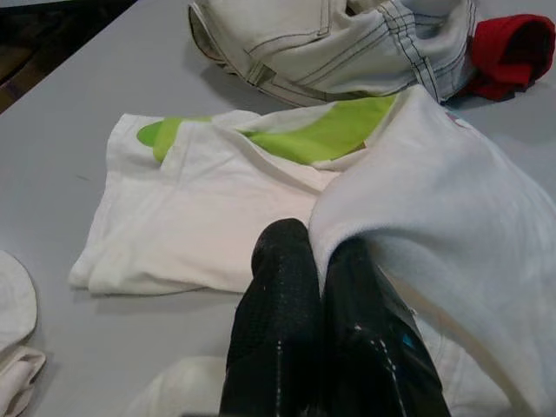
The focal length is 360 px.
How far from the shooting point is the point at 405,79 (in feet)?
0.872

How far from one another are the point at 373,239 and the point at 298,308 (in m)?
0.031

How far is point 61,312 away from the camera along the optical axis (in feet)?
0.952

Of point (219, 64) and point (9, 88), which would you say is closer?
point (219, 64)

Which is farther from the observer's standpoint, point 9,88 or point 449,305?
point 9,88

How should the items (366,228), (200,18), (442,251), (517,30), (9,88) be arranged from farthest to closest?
(9,88) → (200,18) → (517,30) → (442,251) → (366,228)

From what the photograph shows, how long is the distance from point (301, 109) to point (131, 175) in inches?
7.04

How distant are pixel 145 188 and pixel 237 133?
105mm

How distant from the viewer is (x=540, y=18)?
0.246m

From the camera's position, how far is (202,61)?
1.497ft

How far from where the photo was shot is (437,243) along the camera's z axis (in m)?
0.098

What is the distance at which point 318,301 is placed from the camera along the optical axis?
6.5 cm

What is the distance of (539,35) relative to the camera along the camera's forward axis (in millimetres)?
255

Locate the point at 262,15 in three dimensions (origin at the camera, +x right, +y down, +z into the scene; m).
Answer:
(-0.016, -0.178, 0.314)

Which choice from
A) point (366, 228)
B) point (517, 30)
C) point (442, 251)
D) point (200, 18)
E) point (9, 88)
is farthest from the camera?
point (9, 88)

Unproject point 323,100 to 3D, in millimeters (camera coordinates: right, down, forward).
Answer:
(39, -101, 316)

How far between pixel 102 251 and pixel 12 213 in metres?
0.169

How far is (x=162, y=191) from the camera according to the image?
32.5 centimetres

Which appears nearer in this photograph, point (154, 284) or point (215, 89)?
point (154, 284)

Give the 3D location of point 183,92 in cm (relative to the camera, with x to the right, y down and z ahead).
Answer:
(-11.9, -14.6, 42.7)

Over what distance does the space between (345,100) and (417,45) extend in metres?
0.071

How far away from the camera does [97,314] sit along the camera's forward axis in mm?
279

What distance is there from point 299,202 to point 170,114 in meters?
0.224
